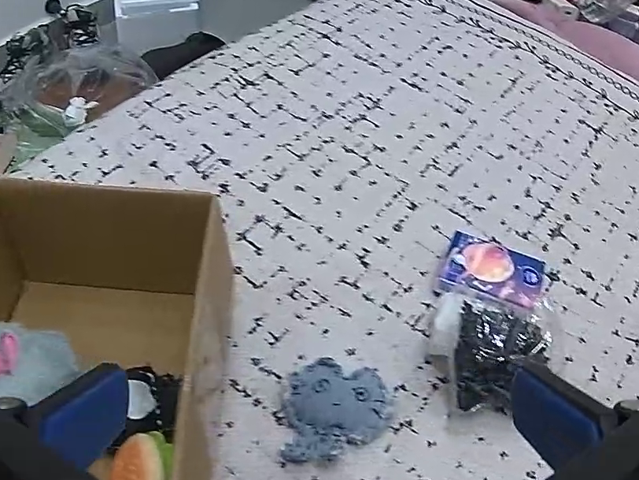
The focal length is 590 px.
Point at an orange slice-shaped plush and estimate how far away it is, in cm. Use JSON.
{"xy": [140, 472], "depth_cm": 25.8}
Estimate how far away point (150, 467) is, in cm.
26.1
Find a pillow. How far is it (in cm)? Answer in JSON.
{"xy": [633, 63], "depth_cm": 64.4}
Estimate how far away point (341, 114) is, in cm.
51.2
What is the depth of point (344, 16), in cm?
60.8
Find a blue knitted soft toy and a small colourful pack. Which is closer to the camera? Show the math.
Blue knitted soft toy: pixel (334, 407), depth: about 31.7 cm
Small colourful pack: pixel (492, 269), depth: about 38.3 cm
Comparison: 31.7 < 38.3
Answer: blue knitted soft toy
